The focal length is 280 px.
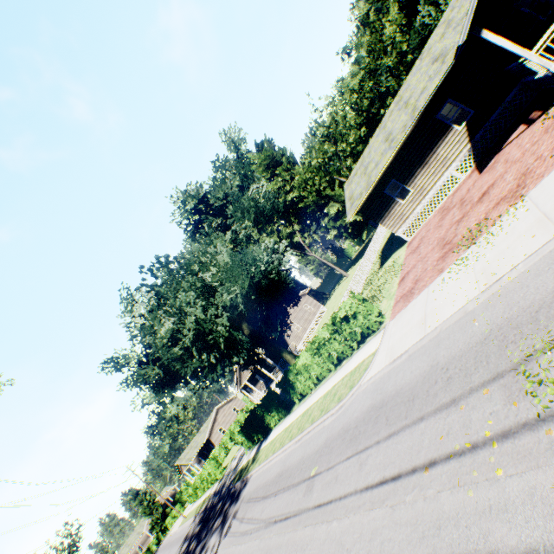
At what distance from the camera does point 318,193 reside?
44.8m

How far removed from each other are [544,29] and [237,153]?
51273 millimetres

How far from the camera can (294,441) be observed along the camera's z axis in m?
14.7

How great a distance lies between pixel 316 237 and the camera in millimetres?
48656

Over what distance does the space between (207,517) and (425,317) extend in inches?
1105

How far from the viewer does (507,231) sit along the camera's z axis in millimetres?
8078

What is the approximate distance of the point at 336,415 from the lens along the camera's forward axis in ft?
38.2

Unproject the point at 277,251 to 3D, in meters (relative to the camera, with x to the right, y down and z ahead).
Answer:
(0.08, -4.71, 51.06)

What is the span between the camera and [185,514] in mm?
46000

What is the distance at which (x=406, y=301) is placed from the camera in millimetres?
12508

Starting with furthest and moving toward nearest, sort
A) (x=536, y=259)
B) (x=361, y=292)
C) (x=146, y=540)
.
(x=146, y=540)
(x=361, y=292)
(x=536, y=259)

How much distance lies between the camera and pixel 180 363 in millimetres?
16484

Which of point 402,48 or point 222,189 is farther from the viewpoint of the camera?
point 222,189

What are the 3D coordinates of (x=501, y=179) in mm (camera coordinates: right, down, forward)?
(9110, -3950, 11234)

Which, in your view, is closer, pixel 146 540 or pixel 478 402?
pixel 478 402

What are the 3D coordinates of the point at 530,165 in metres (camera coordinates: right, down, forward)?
(8.78, -3.86, 9.61)

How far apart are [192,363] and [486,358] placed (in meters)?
14.3

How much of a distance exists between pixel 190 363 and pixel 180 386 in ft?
8.60

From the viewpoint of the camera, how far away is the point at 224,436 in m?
46.8

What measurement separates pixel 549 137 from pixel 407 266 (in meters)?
8.06

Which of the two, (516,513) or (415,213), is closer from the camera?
(516,513)

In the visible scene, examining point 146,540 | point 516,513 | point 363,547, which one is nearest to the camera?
point 516,513

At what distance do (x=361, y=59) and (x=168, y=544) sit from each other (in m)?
112
